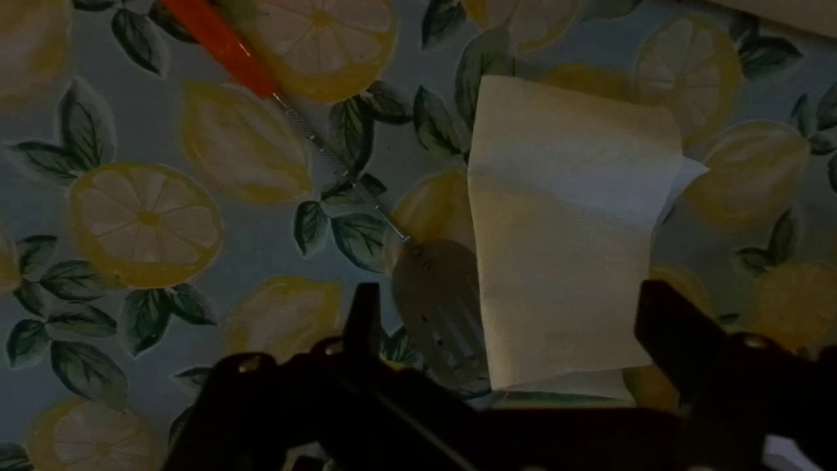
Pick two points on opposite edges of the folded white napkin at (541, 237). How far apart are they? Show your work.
True size ≈ 11.8 cm
Edge pixels: (474, 228), (649, 253)
Size in the image = √((649 − 474)² + (253 − 228)²) = 177 px
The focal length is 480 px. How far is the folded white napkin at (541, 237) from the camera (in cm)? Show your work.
Distance = focal length × true size / size in the image = 480 × 11.8 / 177 = 32.0 cm
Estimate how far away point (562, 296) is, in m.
0.313
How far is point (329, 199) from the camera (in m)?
0.287
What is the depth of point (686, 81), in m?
0.306
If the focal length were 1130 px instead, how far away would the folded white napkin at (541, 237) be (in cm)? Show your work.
Distance = focal length × true size / size in the image = 1130 × 11.8 / 177 = 75.3 cm
